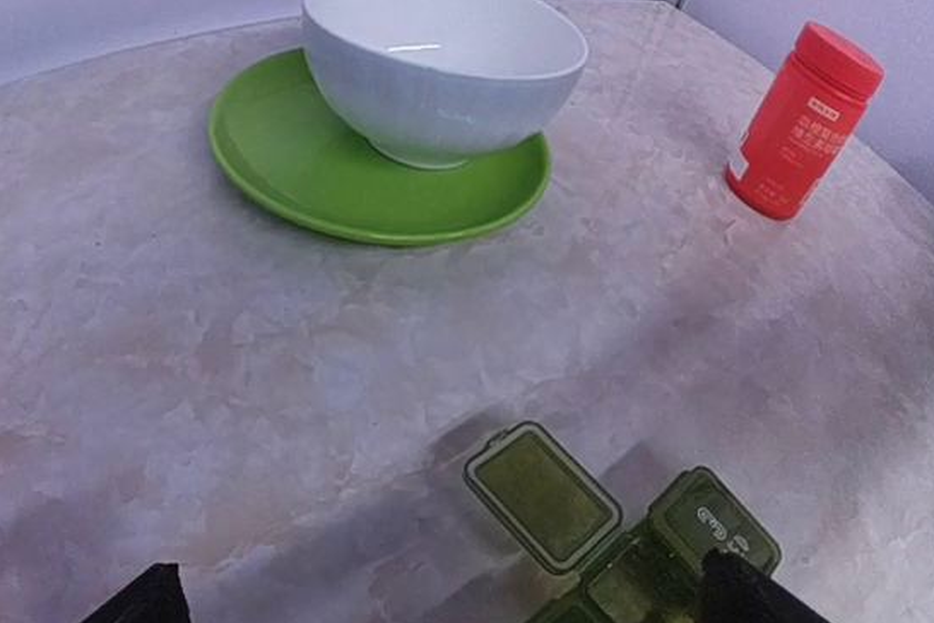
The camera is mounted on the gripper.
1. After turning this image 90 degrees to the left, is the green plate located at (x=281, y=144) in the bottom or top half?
bottom
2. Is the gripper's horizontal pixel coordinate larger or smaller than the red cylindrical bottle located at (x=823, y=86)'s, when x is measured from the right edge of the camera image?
larger
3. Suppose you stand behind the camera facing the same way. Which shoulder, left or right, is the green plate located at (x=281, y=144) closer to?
left
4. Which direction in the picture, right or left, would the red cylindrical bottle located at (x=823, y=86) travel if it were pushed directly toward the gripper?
left
